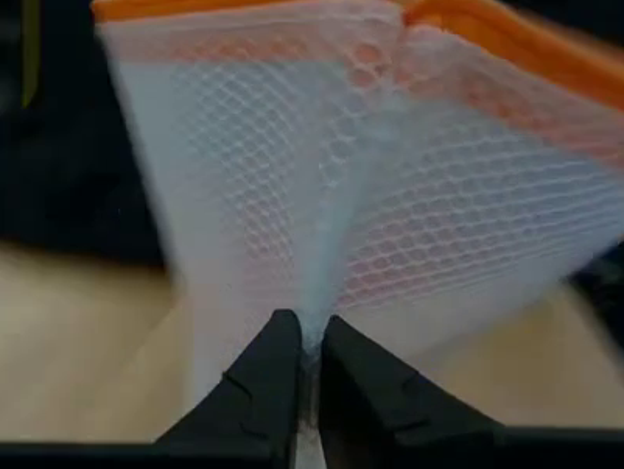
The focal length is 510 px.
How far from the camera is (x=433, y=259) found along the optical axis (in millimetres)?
129

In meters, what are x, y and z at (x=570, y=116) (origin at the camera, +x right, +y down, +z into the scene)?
(0.056, -0.026, 0.118)

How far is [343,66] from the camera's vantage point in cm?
10.6

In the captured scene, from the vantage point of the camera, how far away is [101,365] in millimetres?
316

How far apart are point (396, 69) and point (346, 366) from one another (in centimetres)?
6.1

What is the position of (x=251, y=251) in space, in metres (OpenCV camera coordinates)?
(-0.015, 0.004, 0.124)

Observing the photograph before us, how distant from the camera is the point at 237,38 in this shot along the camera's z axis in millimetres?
110

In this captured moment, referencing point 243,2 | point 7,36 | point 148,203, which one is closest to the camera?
point 243,2

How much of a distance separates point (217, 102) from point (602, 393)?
0.43 m

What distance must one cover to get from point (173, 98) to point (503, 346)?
1.378 ft

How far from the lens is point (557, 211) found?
0.430 ft

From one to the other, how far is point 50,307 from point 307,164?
318 mm

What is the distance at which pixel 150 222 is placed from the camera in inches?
17.44

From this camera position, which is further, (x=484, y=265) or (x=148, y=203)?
(x=148, y=203)

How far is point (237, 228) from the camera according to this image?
124 millimetres

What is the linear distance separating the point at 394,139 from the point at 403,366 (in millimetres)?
51

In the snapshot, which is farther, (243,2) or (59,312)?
(59,312)

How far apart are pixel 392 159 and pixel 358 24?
0.093 feet

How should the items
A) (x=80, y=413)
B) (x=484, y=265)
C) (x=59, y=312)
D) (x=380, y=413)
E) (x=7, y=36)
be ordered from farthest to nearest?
(x=7, y=36) → (x=59, y=312) → (x=80, y=413) → (x=484, y=265) → (x=380, y=413)

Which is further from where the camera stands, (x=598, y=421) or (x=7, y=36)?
(x=7, y=36)

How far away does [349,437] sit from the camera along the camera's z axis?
0.07 meters

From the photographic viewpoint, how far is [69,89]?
1.52 metres

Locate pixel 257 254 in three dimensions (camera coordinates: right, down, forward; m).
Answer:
(-0.014, 0.005, 0.123)
